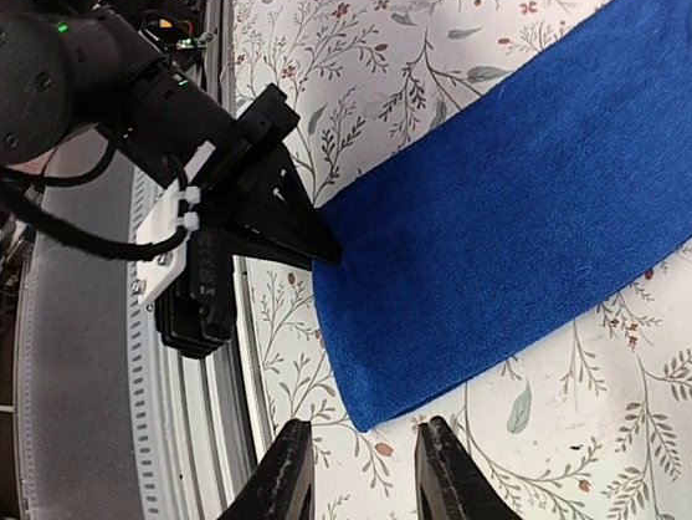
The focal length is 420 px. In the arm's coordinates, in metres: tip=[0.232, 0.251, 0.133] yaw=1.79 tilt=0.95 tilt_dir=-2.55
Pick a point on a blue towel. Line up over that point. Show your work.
Blue towel: at (501, 227)
Spot straight below the gripper: (477, 409)
Gap right in the picture: about 0.024 m
Gap up in the picture: about 0.093 m
Picture right, in the arm's axes = (cos(yaw), sin(yaw)) = (cos(1.79), sin(1.79)) = (-0.217, 0.976)
Picture up, in the arm's axes = (-sin(yaw), cos(yaw)) = (-0.976, -0.217)
Move = gap right * picture right + gap up * picture up = 0.024 * (-0.217, 0.976) + 0.093 * (-0.976, -0.217) = (-0.096, 0.003) m
New position = tip + move = (0.232, 0.251) + (-0.096, 0.003) = (0.136, 0.254) m
Distance to move = sqrt((-0.096)^2 + 0.003^2) = 0.096 m
Lined up before moving (within 0.02 m)? 0.096 >= 0.02, so no
